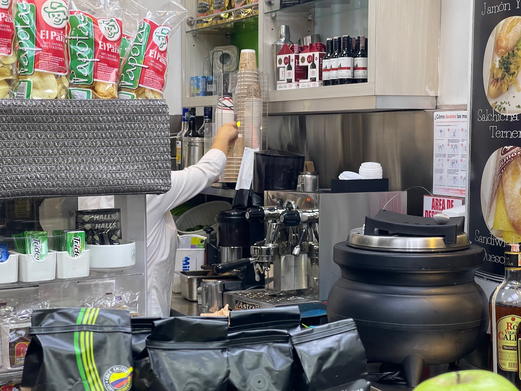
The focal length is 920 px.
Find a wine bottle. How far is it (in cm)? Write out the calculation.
Pixel: (181, 139)
Opposite edges: (176, 169), (185, 107)
Apparent size = sqrt((185 - 176)^2 + (169 - 107)^2) = 63 px
Real size: about 25.5 cm
Depth = focal length * real size / apparent size = 920 * 25.5 / 63 = 372.4 cm
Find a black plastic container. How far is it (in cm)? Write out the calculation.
Pixel: (276, 171)
Opposite edges: (253, 180), (304, 158)
Apparent size = sqrt((304 - 253)^2 + (180 - 158)^2) = 56 px
Real size: about 17.9 cm
Depth = focal length * real size / apparent size = 920 * 17.9 / 56 = 294.1 cm
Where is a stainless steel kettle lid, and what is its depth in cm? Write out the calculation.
Pixel: (409, 234)
Opposite edges: (349, 232), (467, 236)
Apparent size = sqrt((467 - 349)^2 + (236 - 232)^2) = 118 px
Real size: about 26.1 cm
Depth = focal length * real size / apparent size = 920 * 26.1 / 118 = 203.5 cm
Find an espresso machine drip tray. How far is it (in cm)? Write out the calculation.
Pixel: (262, 299)
Opposite edges: (223, 300), (314, 299)
Apparent size = sqrt((314 - 223)^2 + (300 - 299)^2) = 91 px
Real size: about 26.7 cm
Depth = focal length * real size / apparent size = 920 * 26.7 / 91 = 269.9 cm
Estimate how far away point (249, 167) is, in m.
3.046
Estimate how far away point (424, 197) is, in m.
2.822
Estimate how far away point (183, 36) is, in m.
3.819
